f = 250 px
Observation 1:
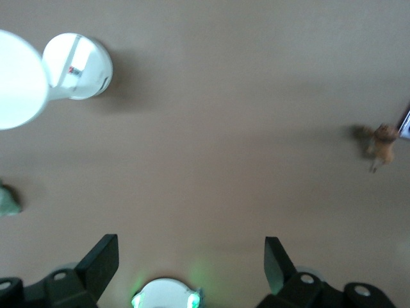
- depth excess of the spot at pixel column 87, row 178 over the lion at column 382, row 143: 9.7 centimetres.
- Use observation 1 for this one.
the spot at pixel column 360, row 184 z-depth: 58.0 centimetres.
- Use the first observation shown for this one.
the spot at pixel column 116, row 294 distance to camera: 71.8 centimetres.
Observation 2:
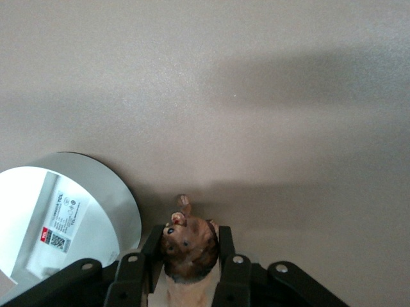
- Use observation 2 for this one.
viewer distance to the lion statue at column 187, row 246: 13.5 centimetres.
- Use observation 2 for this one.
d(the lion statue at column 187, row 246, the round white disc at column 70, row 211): 9.9 centimetres.
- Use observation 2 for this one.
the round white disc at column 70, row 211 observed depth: 17.9 centimetres.
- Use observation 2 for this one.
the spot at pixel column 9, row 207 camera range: 18.0 centimetres.
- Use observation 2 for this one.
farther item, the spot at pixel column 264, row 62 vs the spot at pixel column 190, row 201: The spot at pixel column 190, row 201.
